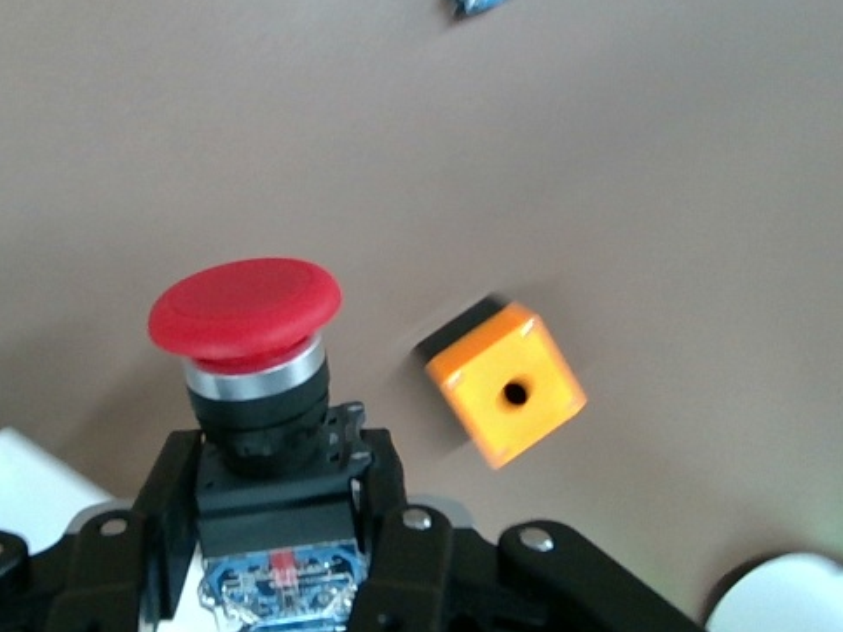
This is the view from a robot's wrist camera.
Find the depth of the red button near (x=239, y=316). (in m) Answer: ~0.136 m
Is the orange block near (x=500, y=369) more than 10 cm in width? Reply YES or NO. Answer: NO
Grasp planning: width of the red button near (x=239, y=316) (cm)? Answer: ~4.0 cm
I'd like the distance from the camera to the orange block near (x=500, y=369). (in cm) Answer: ~43.8 cm
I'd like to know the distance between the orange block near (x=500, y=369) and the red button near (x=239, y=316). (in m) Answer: ~0.338 m
